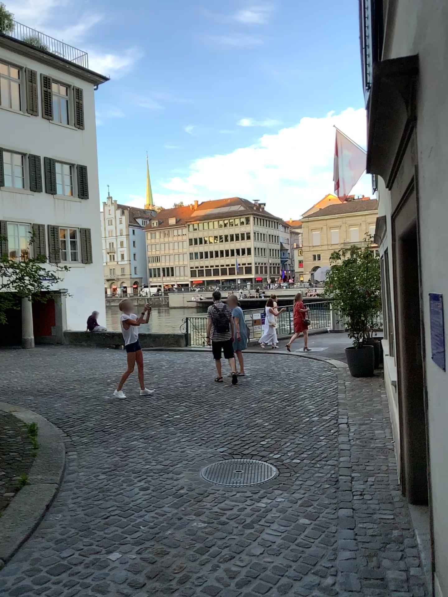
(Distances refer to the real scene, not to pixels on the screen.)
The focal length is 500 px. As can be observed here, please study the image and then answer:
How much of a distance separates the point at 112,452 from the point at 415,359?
308 centimetres

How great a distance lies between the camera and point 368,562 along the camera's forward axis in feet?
9.70

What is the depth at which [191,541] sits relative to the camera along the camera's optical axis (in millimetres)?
3230

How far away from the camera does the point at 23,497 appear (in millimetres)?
3811

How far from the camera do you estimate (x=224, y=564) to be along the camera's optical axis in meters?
2.96

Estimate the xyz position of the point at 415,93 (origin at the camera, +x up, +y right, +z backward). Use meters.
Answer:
(0.82, 0.79, -2.05)

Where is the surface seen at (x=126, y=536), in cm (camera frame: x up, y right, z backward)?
(-162, -64, -330)

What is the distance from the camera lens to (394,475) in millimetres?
4250

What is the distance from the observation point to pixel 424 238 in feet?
6.80

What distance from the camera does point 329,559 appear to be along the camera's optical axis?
300cm

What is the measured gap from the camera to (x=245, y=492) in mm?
4000

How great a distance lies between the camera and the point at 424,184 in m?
2.05

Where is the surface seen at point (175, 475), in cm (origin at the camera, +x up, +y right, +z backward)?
(-162, -42, -438)

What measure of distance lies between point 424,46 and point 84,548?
3268mm
